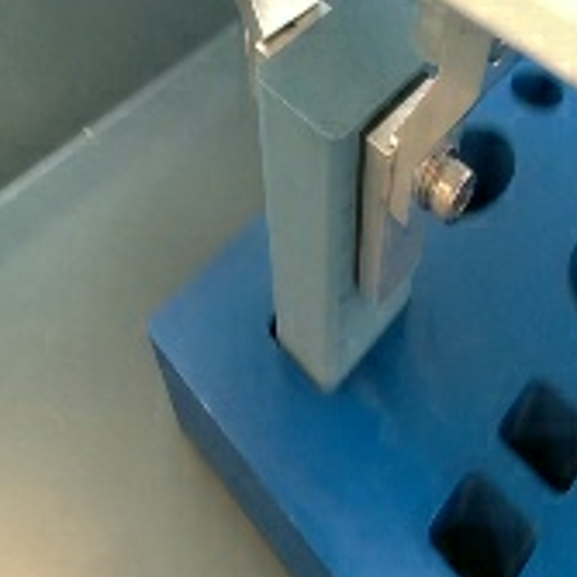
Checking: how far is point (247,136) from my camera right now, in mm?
299mm.
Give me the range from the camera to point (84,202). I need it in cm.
28.1cm.
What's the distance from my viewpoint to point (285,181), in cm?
13.1cm.
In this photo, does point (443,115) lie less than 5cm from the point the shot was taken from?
No.
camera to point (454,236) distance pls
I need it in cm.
19.0cm.
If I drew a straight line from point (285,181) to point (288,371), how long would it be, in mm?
54mm.
